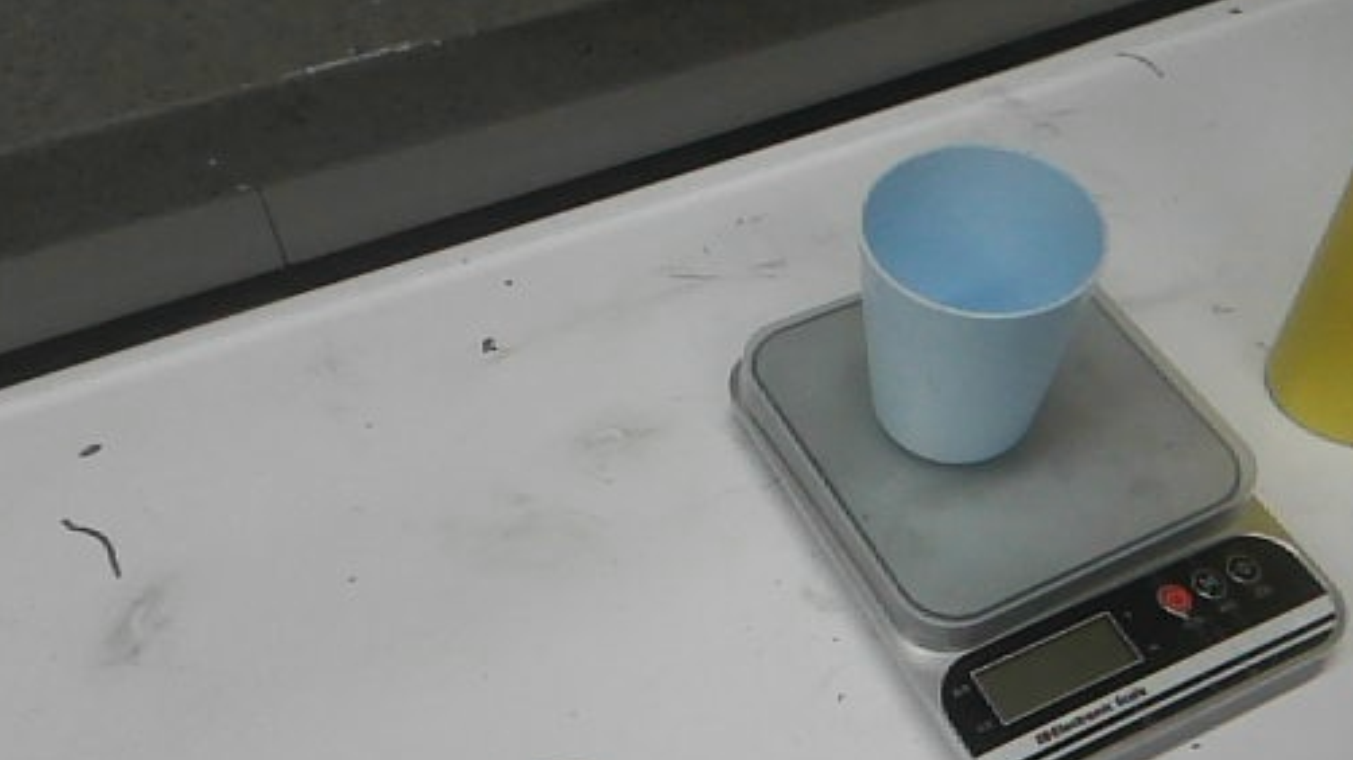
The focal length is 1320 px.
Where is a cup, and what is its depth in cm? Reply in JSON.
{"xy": [985, 243], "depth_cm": 43.2}
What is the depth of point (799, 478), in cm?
45.5
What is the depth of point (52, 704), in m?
0.423
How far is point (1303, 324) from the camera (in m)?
0.497
